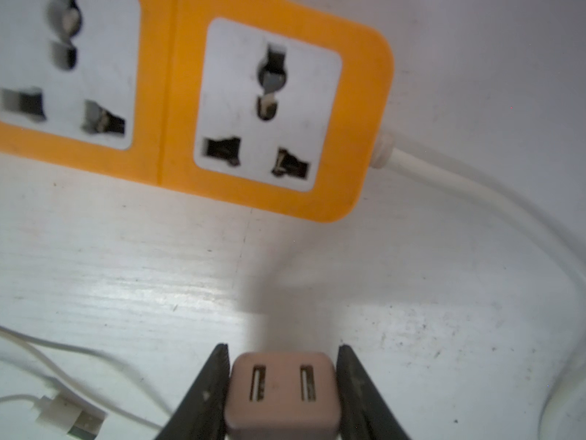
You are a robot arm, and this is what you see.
**What's the range from the camera to the spot at (396, 242)? Use cm. Round it. Digits only.**
12

**Estimate the distance between the camera and the spot at (406, 70). Use cm. Round it. Digits only.**
10

**Work out how far the spot at (311, 415) is from the camera's viewpoint. Use cm. Round it. Digits only.**
7

**Is the spot at (186, 309) nearer to the camera than the spot at (408, 18), or the other way round?**
spot at (408, 18)

**Which one is closer to the lens, the spot at (262, 132) or the spot at (429, 28), in this image?**
spot at (262, 132)

